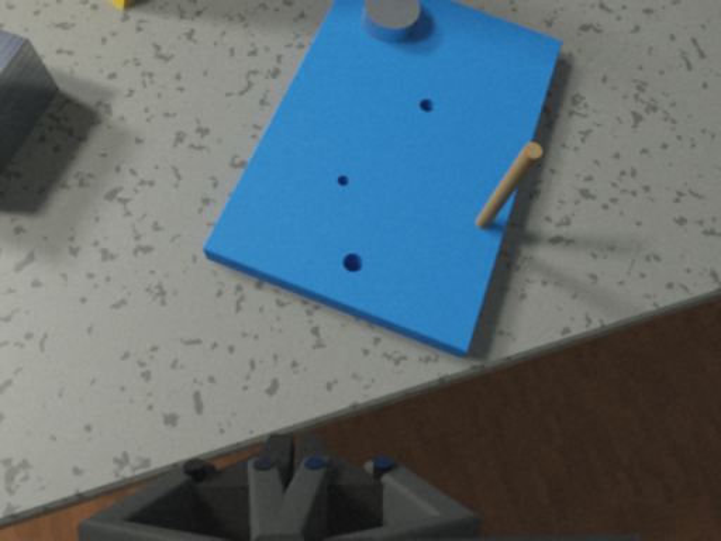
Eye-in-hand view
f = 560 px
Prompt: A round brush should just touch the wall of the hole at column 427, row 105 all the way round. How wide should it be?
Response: 7 mm.

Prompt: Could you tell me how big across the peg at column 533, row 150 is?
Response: 6 mm.

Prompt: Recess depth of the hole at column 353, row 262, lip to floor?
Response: 9 mm.

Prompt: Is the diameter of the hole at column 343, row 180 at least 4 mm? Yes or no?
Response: Yes.

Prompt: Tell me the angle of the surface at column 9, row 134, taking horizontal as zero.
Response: 90°.

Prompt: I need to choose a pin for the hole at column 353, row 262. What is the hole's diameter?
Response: 9 mm.

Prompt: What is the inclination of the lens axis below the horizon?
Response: 68°.

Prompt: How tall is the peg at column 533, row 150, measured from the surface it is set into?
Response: 58 mm.

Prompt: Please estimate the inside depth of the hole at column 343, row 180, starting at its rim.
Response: 7 mm.

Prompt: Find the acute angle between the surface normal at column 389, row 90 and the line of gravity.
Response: 0°.

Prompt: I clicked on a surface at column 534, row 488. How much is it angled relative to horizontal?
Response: 0°.

